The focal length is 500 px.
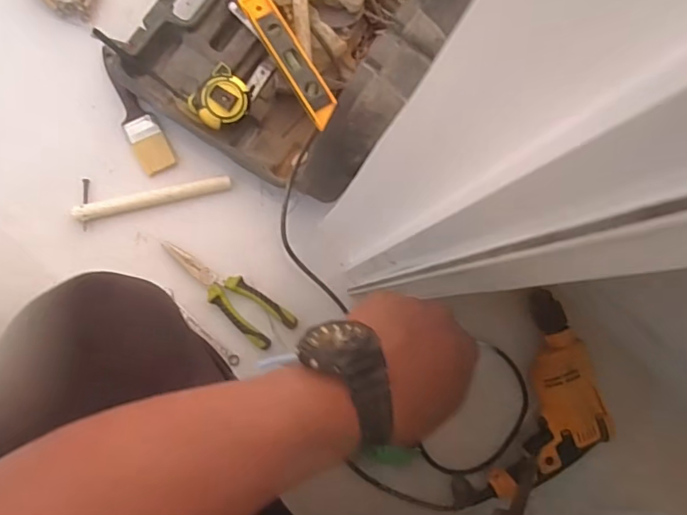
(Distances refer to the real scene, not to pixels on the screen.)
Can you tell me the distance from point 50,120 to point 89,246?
0.187 metres

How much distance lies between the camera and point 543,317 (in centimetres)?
76.4

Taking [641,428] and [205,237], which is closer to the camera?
[205,237]

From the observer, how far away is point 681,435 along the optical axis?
0.809m

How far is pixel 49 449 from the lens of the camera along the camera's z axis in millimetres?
232

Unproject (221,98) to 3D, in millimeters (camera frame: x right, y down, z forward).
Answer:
(-160, -206, 647)

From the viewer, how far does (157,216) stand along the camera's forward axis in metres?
0.686

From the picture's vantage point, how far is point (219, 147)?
0.668 metres

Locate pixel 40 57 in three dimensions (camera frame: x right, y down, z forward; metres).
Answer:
(-0.419, -0.277, 0.677)

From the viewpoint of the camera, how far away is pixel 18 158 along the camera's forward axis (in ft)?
2.166

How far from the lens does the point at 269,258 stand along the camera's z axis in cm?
70.7

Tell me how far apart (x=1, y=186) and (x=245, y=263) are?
0.338m

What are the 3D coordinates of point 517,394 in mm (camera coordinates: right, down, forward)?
(262, 207, 769)

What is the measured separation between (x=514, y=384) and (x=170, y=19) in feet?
2.359

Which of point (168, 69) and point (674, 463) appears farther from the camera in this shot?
point (674, 463)

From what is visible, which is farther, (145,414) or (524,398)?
(524,398)

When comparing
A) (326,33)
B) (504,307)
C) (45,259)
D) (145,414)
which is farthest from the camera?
(504,307)

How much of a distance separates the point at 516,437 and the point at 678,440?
0.284 metres

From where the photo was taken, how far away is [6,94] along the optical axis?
0.667m

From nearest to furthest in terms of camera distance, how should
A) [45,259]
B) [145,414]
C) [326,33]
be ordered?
[145,414], [45,259], [326,33]

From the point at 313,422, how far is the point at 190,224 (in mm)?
509

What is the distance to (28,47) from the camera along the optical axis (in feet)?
2.221

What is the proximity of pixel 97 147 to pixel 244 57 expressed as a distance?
240 mm
